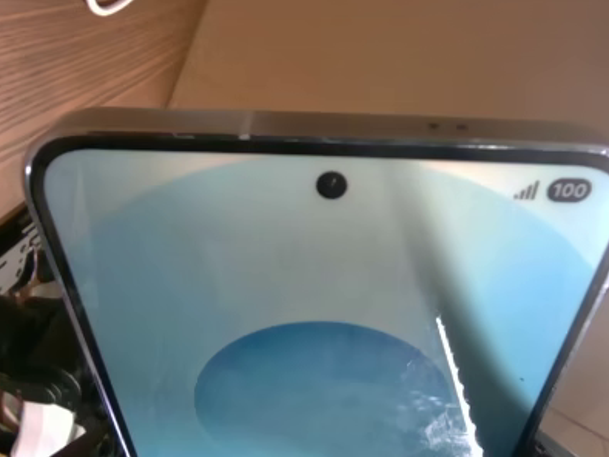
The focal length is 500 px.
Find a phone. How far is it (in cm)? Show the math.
Position in the image: (332, 270)
Opposite edges: (76, 324), (580, 334)
Size in pixels = √((580 - 76)² + (334 - 324)²) = 504 px
Physical size ≈ 7.0 cm
Distance from the camera = focal length · physical size / size in pixels = 500 · 7.0 / 504 = 6.9 cm
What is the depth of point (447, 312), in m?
0.07
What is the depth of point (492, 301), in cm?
6.7
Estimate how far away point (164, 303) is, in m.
0.07
